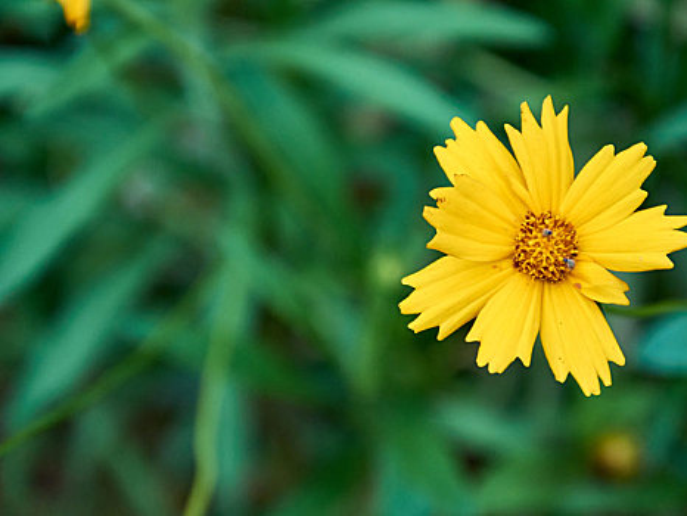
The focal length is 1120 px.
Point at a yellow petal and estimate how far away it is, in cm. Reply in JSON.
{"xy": [543, 155], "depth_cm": 17.6}
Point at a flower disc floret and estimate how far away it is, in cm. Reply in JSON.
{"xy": [546, 246], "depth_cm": 18.0}
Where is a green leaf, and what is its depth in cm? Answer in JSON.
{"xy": [369, 81], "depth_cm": 26.2}
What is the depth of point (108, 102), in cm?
30.9
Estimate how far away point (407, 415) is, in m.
0.273
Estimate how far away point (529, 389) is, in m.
0.317
